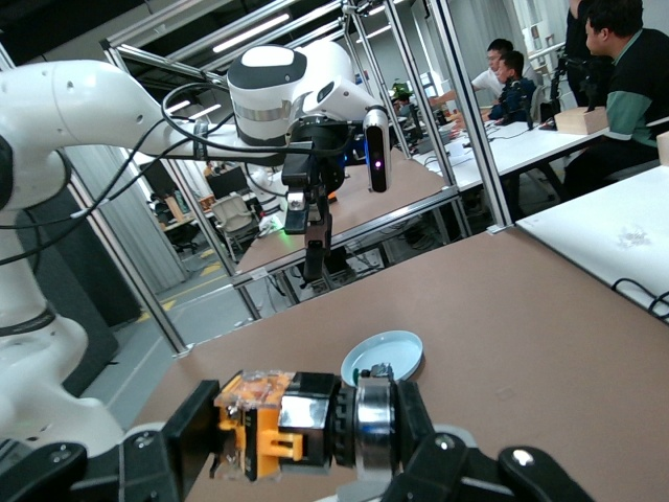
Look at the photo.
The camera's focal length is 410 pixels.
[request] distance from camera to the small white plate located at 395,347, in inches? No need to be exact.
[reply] Estimated at 36 in.
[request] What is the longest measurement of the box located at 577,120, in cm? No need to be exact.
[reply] I make the box located at 577,120 about 23 cm.
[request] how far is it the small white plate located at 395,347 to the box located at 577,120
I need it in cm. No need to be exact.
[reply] They're about 152 cm apart.
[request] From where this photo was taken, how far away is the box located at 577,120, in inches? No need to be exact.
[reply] Roughly 71 in.
